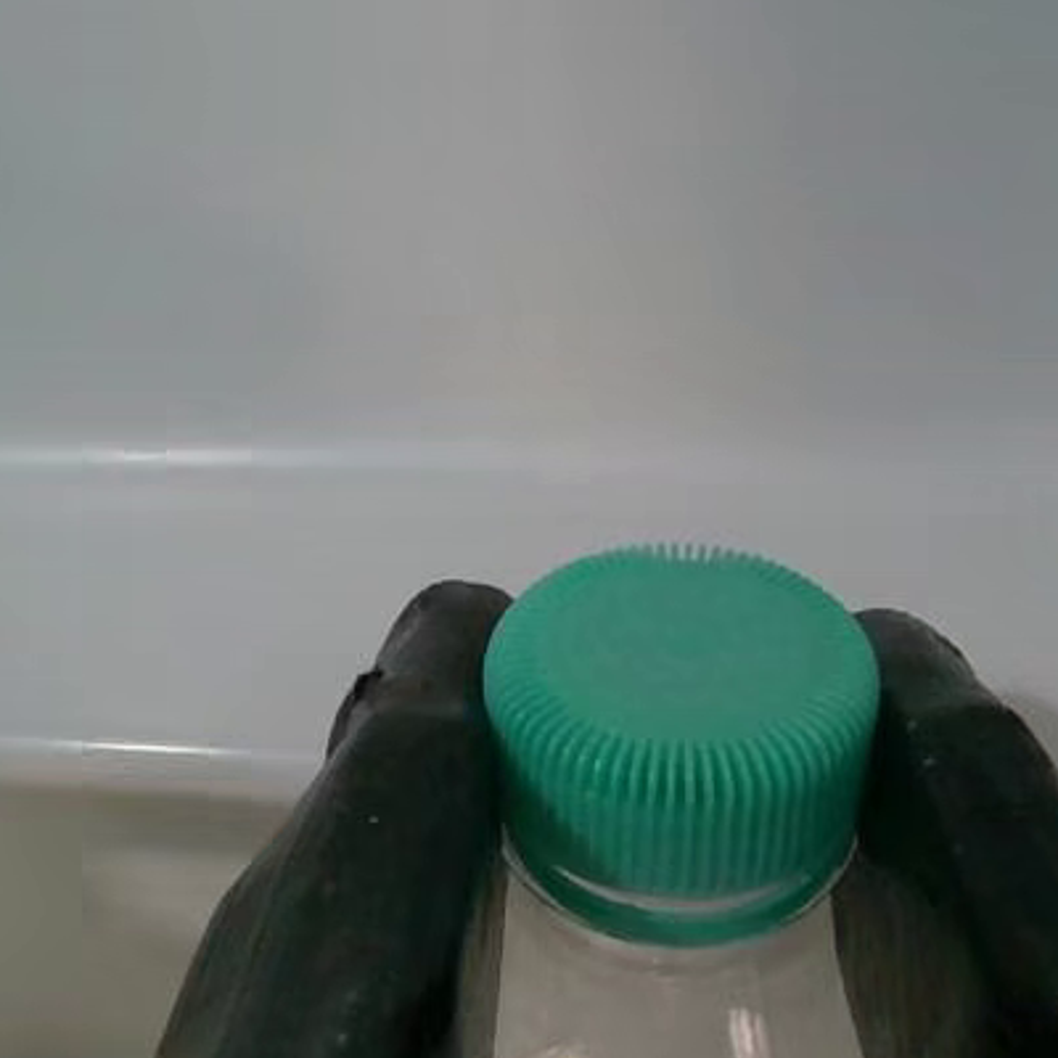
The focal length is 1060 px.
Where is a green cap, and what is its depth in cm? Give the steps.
Location: (681, 691)
Endpoints: (501, 744), (866, 744)
Size in the image = 866 - 501 = 365 px
Real size: about 2.7 cm
Depth = focal length * real size / size in the image = 1060 * 2.7 / 365 = 7.8 cm
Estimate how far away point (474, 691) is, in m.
0.080
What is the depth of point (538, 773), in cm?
7.5
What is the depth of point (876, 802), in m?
0.080
